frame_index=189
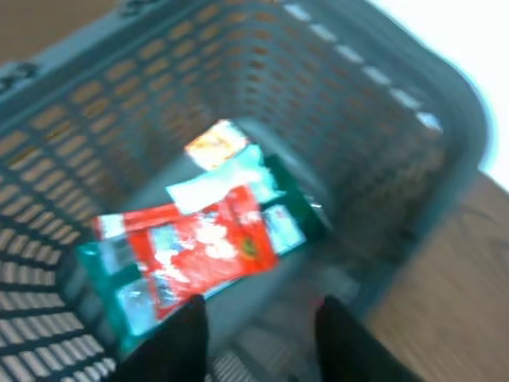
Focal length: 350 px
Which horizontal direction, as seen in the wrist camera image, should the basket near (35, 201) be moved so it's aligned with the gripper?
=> right
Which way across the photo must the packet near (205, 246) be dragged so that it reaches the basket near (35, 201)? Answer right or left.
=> left
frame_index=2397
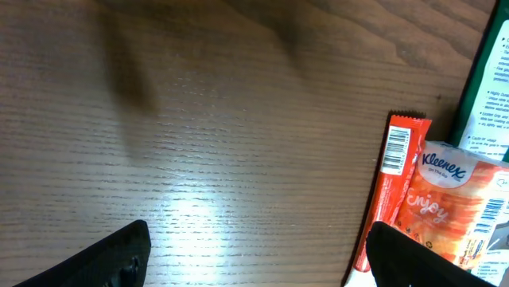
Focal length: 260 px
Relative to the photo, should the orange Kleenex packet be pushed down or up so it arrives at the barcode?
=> up
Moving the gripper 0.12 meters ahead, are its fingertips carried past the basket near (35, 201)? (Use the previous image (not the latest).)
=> no
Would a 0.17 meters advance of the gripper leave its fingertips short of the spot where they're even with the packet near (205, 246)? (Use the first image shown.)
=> yes
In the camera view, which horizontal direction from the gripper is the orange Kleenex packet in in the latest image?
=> right
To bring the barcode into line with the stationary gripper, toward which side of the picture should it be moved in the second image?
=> left
